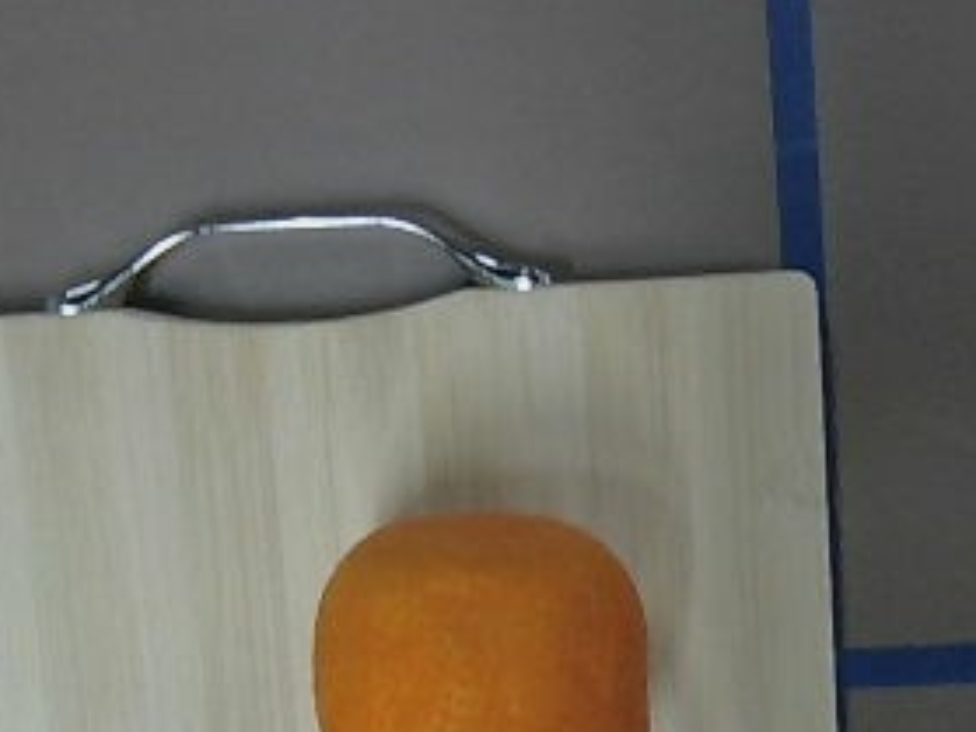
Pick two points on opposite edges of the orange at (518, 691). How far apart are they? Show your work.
Actual span ≈ 6.6 cm
Edge pixels: (316, 700), (644, 686)
Apparent span = √((644 − 316)² + (700 − 686)²) = 328 px
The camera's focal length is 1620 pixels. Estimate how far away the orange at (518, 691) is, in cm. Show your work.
Depth = focal length × actual span ÷ apparent span = 1620 × 6.6 ÷ 328 = 32.6 cm
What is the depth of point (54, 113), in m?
0.372
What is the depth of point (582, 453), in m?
0.367
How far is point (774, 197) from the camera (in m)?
0.367
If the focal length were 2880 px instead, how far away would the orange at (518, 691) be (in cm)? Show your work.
Depth = focal length × actual span ÷ apparent span = 2880 × 6.6 ÷ 328 = 58.0 cm
